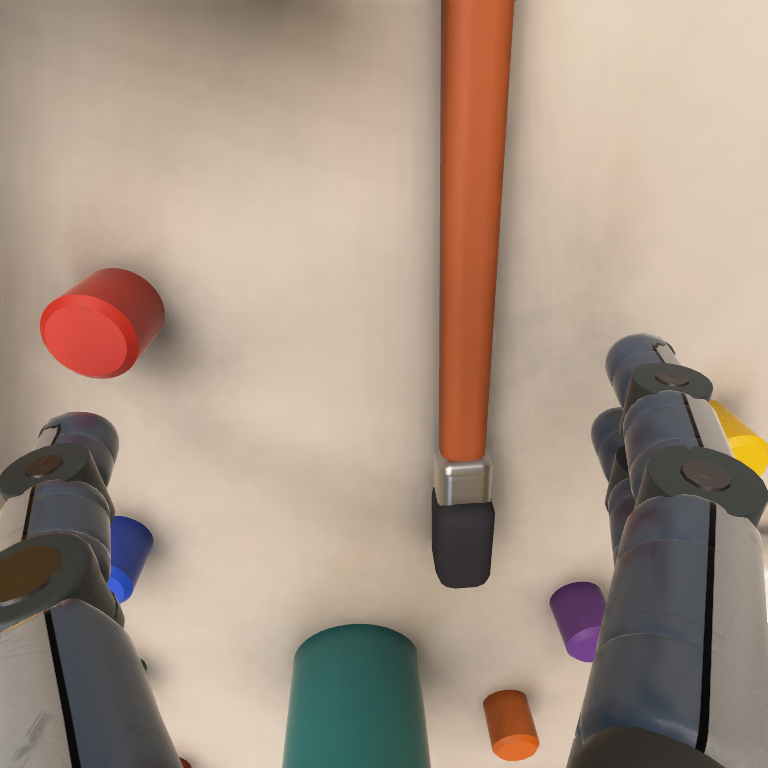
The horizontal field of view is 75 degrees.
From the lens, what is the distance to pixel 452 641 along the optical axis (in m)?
0.221

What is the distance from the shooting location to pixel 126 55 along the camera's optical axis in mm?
108

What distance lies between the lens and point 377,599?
20.4 cm

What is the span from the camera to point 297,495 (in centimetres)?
17.3

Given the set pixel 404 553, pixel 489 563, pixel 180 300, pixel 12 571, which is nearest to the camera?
pixel 12 571

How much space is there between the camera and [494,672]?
0.235 meters

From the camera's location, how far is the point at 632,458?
0.274 feet

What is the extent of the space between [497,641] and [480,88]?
21.4 cm

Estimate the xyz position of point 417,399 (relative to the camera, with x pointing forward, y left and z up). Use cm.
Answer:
(15.6, -1.0, -0.5)

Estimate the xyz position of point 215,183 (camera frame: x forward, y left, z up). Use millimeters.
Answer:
(122, 41, 49)

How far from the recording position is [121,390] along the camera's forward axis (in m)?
0.149

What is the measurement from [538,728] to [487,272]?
257 mm

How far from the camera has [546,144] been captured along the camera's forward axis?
0.397ft

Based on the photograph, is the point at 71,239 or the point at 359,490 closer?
the point at 71,239

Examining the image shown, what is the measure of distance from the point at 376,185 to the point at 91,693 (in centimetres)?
11.2

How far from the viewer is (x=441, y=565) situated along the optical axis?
16.7 cm

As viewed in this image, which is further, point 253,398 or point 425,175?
point 253,398

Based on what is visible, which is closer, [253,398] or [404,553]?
[253,398]

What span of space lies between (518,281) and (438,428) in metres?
0.052

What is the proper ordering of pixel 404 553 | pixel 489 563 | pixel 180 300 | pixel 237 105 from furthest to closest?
pixel 404 553 → pixel 489 563 → pixel 180 300 → pixel 237 105

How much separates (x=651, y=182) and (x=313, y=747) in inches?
8.09

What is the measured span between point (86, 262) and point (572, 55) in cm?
12.7

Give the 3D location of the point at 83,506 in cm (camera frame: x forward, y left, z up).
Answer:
(8.8, 5.3, -2.1)
